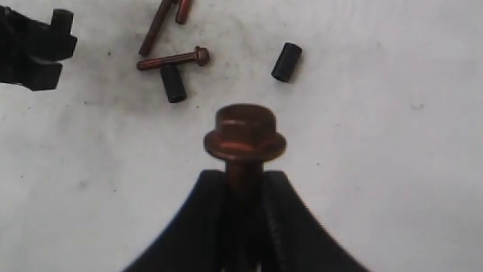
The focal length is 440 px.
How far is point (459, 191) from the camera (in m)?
0.35
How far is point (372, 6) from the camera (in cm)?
41.5
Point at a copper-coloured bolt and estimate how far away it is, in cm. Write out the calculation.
Position in the image: (199, 56)
Edges: (139, 61), (210, 55)
Apparent size = √((210 - 139)² + (61 - 55)²) = 71 px
Physical size ≈ 7.3 cm
Distance = focal length · physical size / apparent size = 440 · 7.3 / 71 = 45.2 cm
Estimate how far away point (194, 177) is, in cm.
40.1
